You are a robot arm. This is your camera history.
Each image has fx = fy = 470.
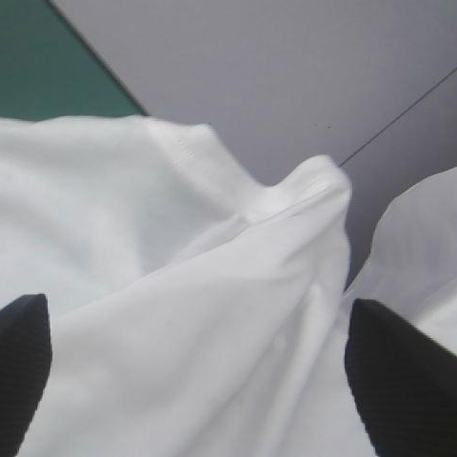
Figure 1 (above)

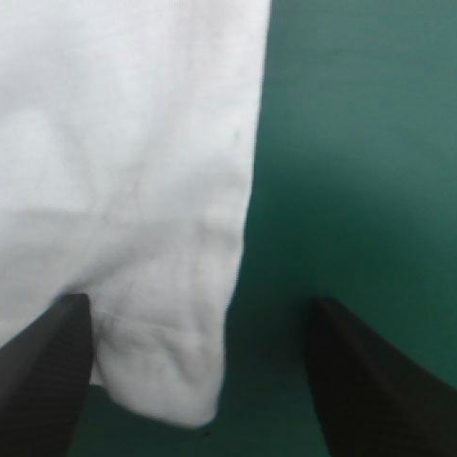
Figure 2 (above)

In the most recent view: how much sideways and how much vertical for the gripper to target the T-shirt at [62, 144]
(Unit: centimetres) left 3.0, then up 5.0
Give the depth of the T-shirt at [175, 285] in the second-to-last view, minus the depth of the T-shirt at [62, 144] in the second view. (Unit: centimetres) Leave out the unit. 15.0
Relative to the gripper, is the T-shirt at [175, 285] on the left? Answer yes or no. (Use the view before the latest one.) Yes
